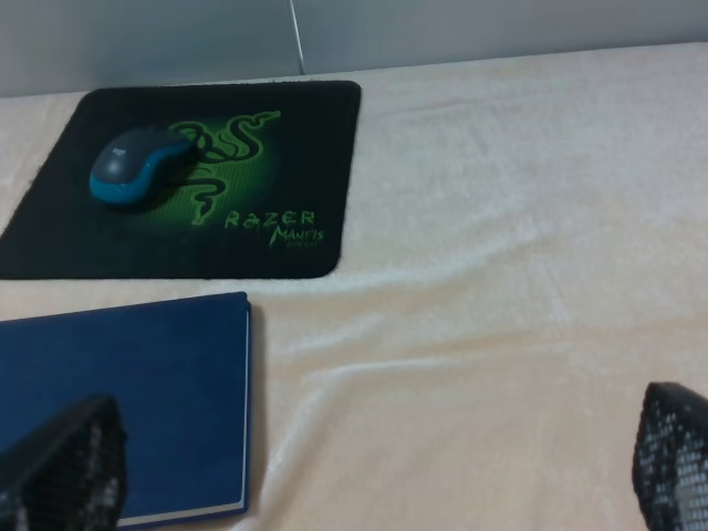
Q1. In a Cartesian frame with y pointing up over the image, would subtracting the y of the navy notebook at (173, 358) from the y of the mouse at (128, 174) give a negative or positive number?
[A] positive
[B] negative
A1. A

Q2. Would turning the camera to the right make the navy notebook at (173, 358) drift toward the edge of the frame?
[A] no
[B] yes
A2. B

